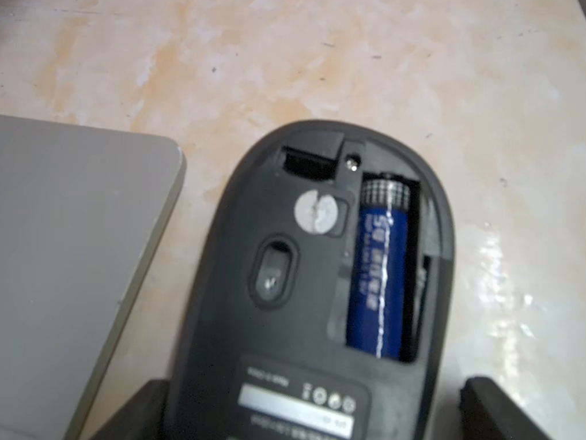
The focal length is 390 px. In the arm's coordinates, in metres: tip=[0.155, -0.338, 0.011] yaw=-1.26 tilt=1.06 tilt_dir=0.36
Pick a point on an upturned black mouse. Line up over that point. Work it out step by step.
Upturned black mouse: at (311, 259)
Where the gripper would land: (313, 400)
Error right in the picture ≈ 0.001 m
Error up in the picture ≈ 0.026 m
Picture right, in the arm's axes = (cos(yaw), sin(yaw)) = (cos(-1.26), sin(-1.26)) = (0.306, -0.952)
Picture up, in the arm's axes = (-sin(yaw), cos(yaw)) = (0.952, 0.306)
Move = error right * picture right + error up * picture up = 0.001 * (0.306, -0.952) + 0.026 * (0.952, 0.306) = (0.025, 0.007) m
Target = tip + move = (0.155, -0.338) + (0.025, 0.007) = (0.180, -0.331) m
Distance to move = sqrt(0.025^2 + 0.007^2) = 0.026 m
Lined up to begin with (within 0.02 m)? 0.026 >= 0.02, so no
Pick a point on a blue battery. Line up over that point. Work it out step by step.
Blue battery: at (378, 282)
Where the gripper would land: (313, 400)
Error right in the picture ≈ 0.016 m
Error up in the picture ≈ 0.021 m
Picture right, in the arm's axes = (cos(yaw), sin(yaw)) = (cos(-1.26), sin(-1.26)) = (0.306, -0.952)
Picture up, in the arm's axes = (-sin(yaw), cos(yaw)) = (0.952, 0.306)
Move = error right * picture right + error up * picture up = 0.016 * (0.306, -0.952) + 0.021 * (0.952, 0.306) = (0.025, -0.009) m
Target = tip + move = (0.155, -0.338) + (0.025, -0.009) = (0.180, -0.347) m
Distance to move = sqrt(0.025^2 + (-0.009)^2) = 0.027 m
Lined up to begin with (within 0.02 m)? 0.027 >= 0.02, so no
